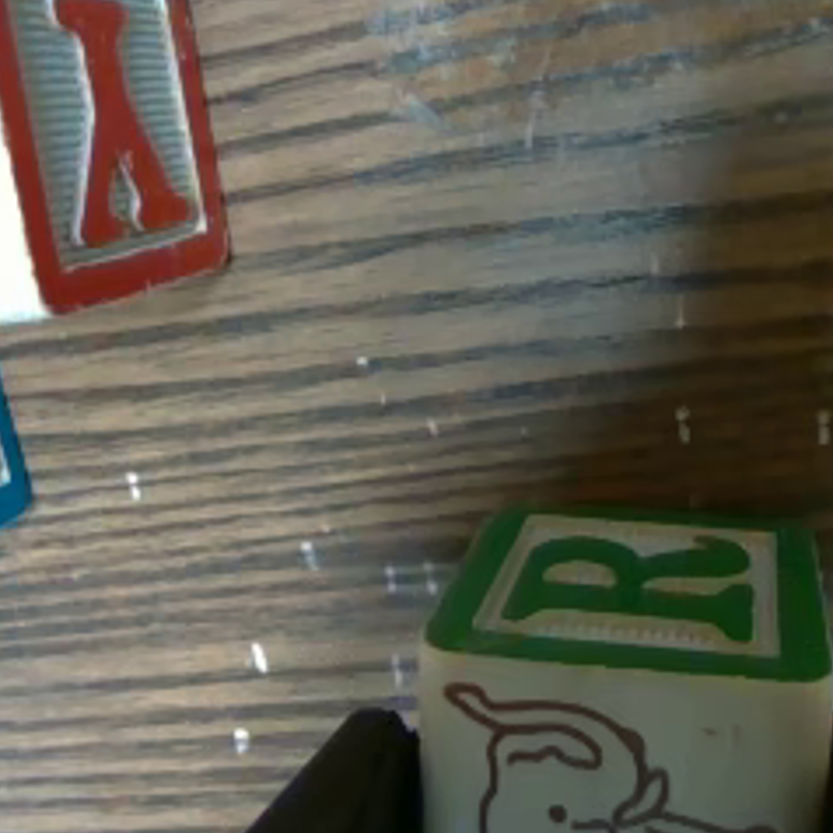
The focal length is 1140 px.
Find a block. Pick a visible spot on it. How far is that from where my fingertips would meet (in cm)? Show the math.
Where the fingertips would meet: pixel (569, 781), depth ≈ 9.5 cm
Block: pixel (628, 666), depth ≈ 8.0 cm
Forward = object depth − fingertip depth = 8.0 − 9.5 = -1.5 cm
Right of the fingertips ≈ 0.4 cm
Down from the fingertips ≈ -1.4 cm
Straight-line distance = √(forward² + right² + down²) = √((-1.5)² + 0.4² + (-1.4)²) = 2.1 cm
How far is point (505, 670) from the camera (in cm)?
8.0
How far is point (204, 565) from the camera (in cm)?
12.1
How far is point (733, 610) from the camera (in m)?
0.09
